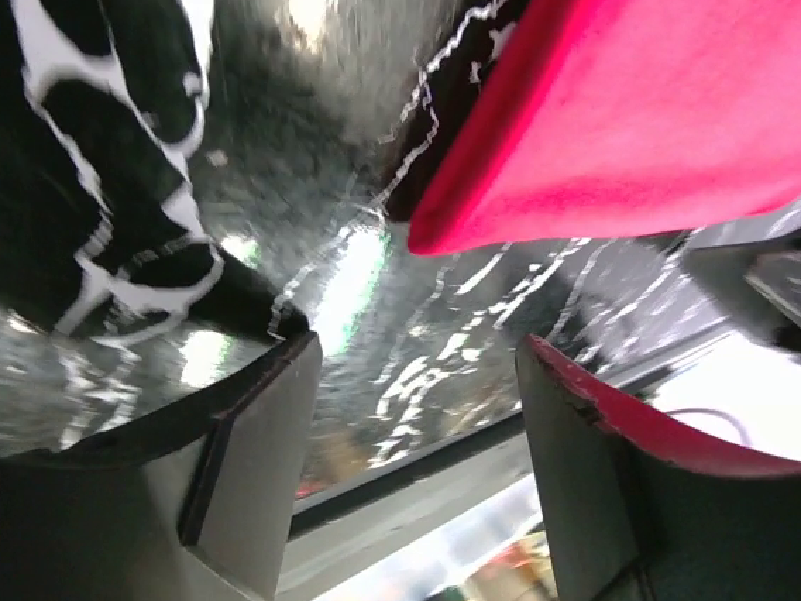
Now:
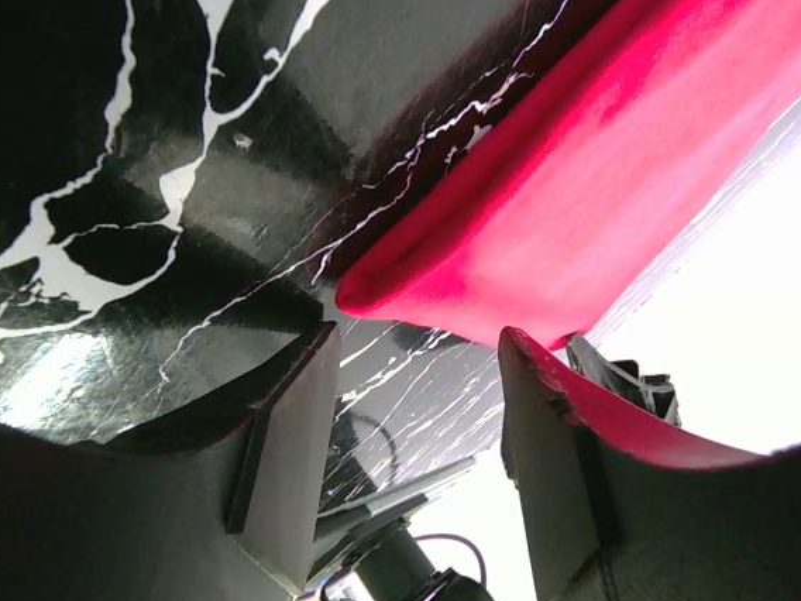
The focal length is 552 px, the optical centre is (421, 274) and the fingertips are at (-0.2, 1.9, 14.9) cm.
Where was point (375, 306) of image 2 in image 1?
[441, 246]
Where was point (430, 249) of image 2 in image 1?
[474, 182]
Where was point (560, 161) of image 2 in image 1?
[594, 45]
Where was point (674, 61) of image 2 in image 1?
out of view
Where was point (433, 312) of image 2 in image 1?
[525, 229]
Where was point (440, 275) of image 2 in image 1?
[502, 200]
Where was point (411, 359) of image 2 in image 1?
[560, 260]
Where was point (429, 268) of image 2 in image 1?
[474, 203]
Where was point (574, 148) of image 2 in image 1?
[608, 24]
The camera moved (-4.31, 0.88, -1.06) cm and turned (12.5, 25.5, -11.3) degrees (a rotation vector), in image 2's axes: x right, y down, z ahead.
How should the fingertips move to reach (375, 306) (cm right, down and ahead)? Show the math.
Match in image 1: (441, 246)
Lens distortion: small
With the camera's turn undone = (441, 246) rotated by (-12.5, -25.5, 11.3) degrees = (174, 350)
Parallax in x = 174 - 375 = -201 px
Pixels from centre = 174 - 421 = -247 px
Depth = (focal length * move right - pixels from centre * move ahead) / parallax = (552 * (-4.31) - (-247) * (-1.06)) / (-201) = (-2379.12 - 261.82) / (-201) = -2640.94 / (-201) = 13.1 cm
Right of the camera = (x - centre x) * depth / focal length = (375 - 421) * 13.1 / 552 = -1.1 cm
Down from the camera = (y - centre y) * depth / focal length = (306 - 274) * 13.1 / 552 = 0.8 cm
From the fingertips = (right, down, depth) - fingertips = (-1.1, 0.8, 13.1) - (-0.2, 1.9, 14.9) = (-0.9, -1.1, -1.8) cm
If I closed now, would that point be between the fingertips? no
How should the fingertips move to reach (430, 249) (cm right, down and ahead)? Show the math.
Match in image 1: (474, 182)
Lens distortion: small
With the camera's turn undone = (474, 182) rotated by (-12.5, -25.5, 11.3) degrees = (227, 290)
Parallax in x = 227 - 430 = -203 px
Pixels from centre = 227 - 421 = -194 px
Depth = (focal length * move right - pixels from centre * move ahead) / parallax = (552 * (-4.31) - (-194) * (-1.06)) / (-203) = (-2379.12 - 205.64) / (-203) = -2584.76 / (-203) = 12.7 cm
Right of the camera = (x - centre x) * depth / focal length = (430 - 421) * 12.7 / 552 = 0.2 cm
Down from the camera = (y - centre y) * depth / focal length = (249 - 274) * 12.7 / 552 = -0.6 cm
From the fingertips = (right, down, depth) - fingertips = (0.2, -0.6, 12.7) - (-0.2, 1.9, 14.9) = (0.4, -2.5, -2.2) cm
If I closed now, would that point be between the fingertips? no
